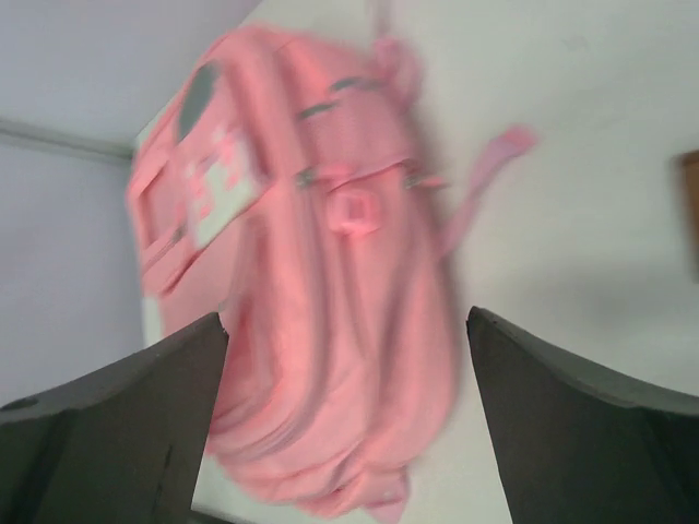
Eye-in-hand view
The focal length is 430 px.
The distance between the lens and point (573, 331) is 30.5 centimeters.
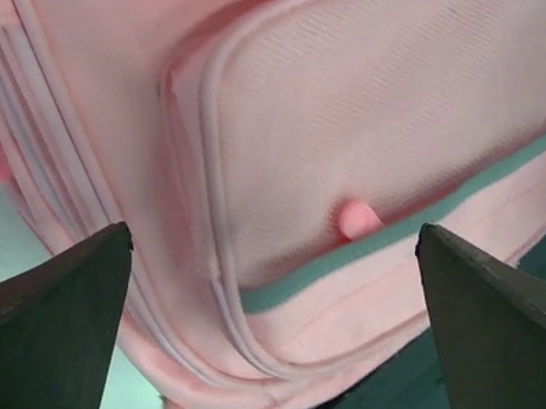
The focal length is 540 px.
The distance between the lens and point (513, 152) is 23.9 centimeters.
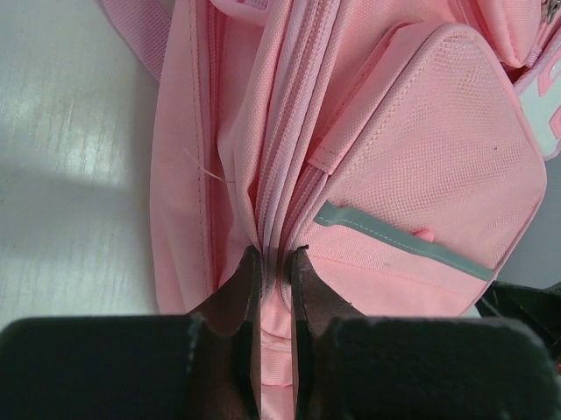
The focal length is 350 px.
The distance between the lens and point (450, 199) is 18.2 centimeters.
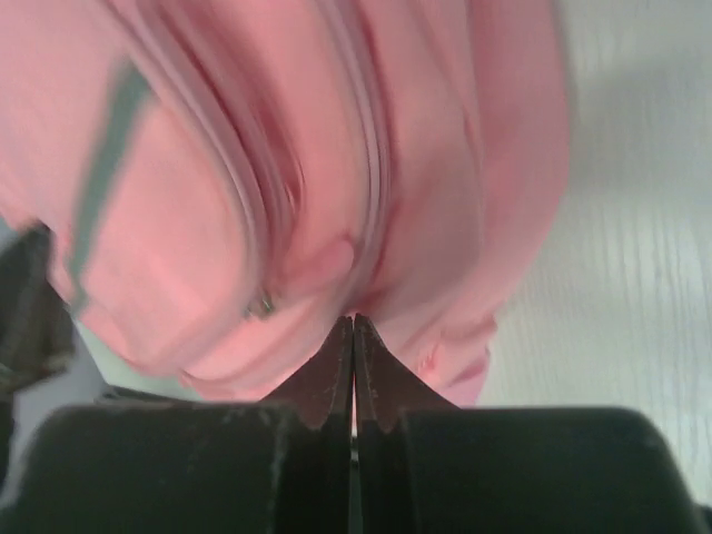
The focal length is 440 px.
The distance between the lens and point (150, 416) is 3.3 centimeters.
